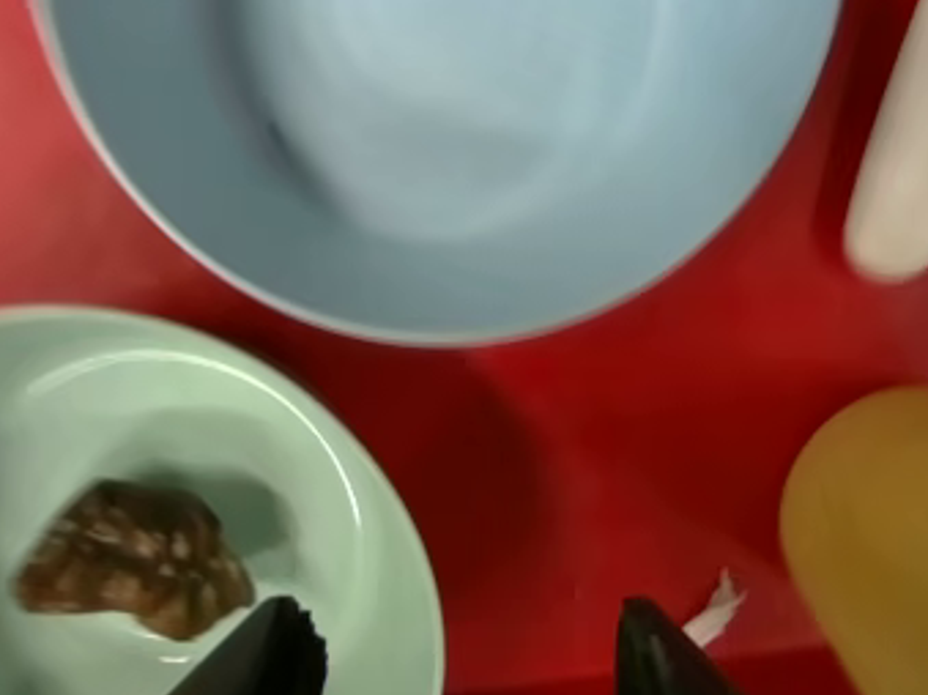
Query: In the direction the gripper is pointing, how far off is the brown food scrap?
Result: 2.3 in
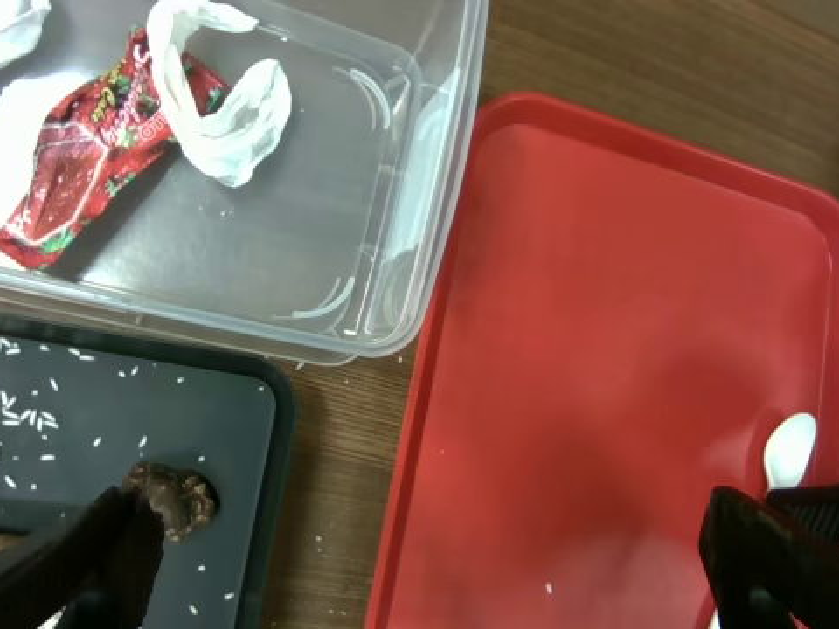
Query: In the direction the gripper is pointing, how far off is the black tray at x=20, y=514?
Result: 4.8 in
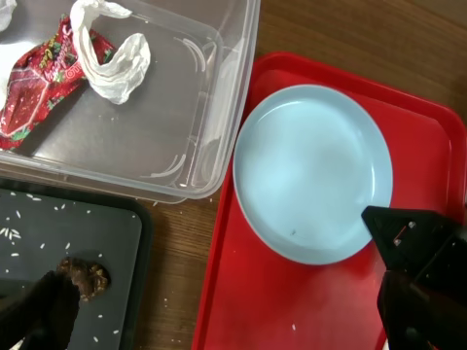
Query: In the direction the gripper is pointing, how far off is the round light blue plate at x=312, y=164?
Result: 9.6 in
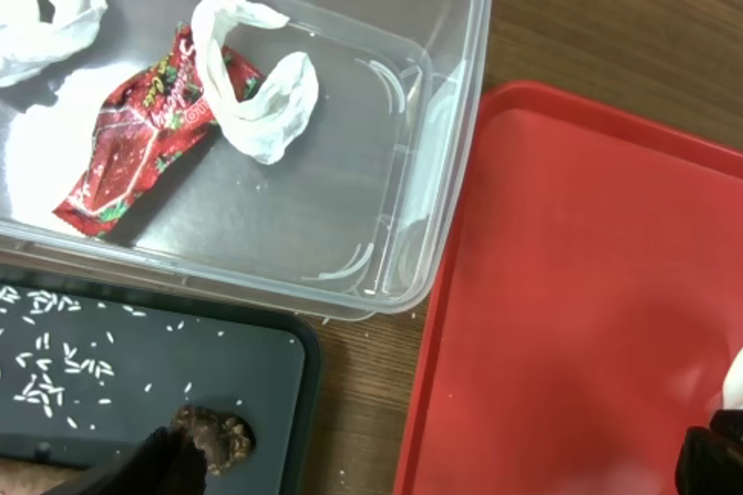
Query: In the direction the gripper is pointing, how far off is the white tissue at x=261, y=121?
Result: 8.5 in
